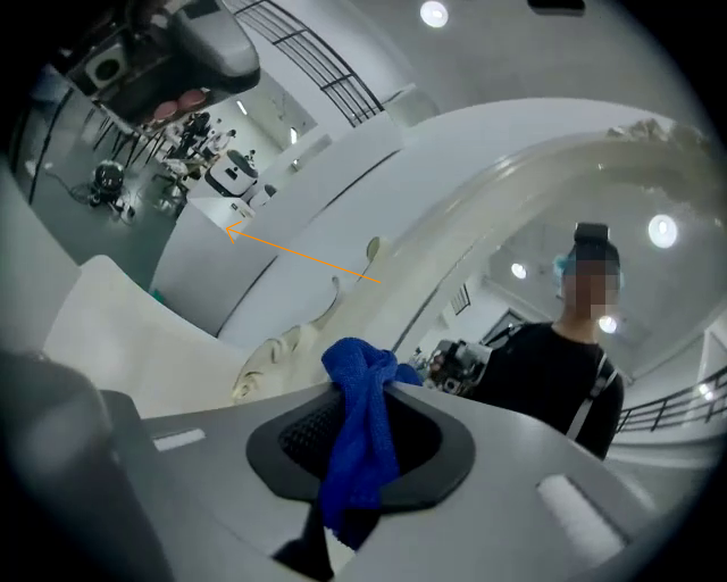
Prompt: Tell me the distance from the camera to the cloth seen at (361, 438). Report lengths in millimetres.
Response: Its depth is about 78 mm.

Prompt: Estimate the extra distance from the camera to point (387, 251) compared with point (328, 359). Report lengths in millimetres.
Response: 41 mm farther.

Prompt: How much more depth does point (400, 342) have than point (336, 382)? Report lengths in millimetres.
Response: By about 34 mm.

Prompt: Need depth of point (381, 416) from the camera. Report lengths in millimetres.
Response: Approximately 82 mm.

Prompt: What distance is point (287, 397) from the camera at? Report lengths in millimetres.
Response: About 73 mm from the camera.

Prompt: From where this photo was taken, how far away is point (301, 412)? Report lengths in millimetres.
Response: It's roughly 63 mm from the lens.

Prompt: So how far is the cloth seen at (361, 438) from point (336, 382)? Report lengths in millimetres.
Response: approx 35 mm

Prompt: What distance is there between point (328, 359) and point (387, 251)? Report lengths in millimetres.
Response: Estimated: 100 mm.

